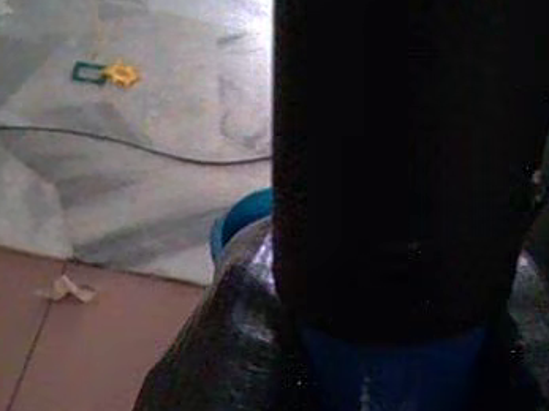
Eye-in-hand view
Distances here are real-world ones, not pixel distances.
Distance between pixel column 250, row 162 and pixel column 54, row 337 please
Around 22.1 inches

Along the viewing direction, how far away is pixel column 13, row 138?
Around 48.0 inches

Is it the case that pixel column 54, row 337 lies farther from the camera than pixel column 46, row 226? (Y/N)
N

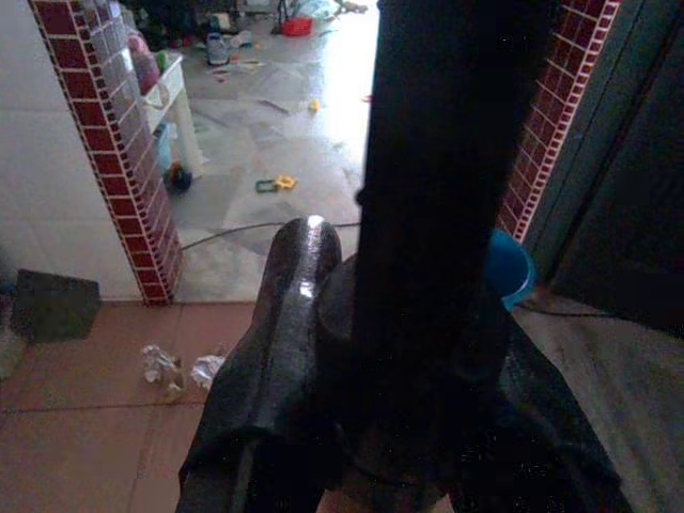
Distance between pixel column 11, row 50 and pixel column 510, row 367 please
Around 34.5 inches

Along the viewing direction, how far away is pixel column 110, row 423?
Around 33.2 inches

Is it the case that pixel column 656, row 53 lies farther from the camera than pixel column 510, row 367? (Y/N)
Y

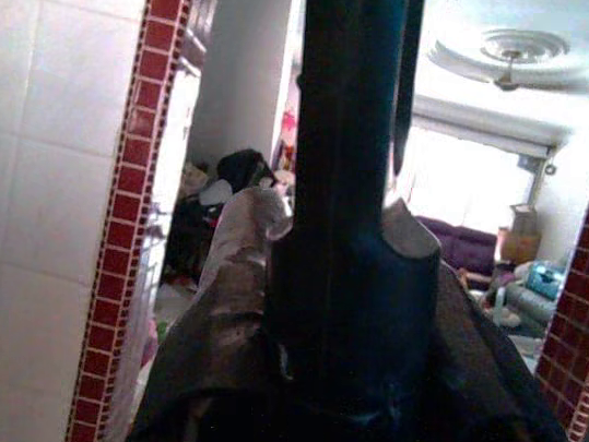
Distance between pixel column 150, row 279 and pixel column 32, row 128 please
Around 13.2 inches

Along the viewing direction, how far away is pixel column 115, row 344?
Around 30.3 inches

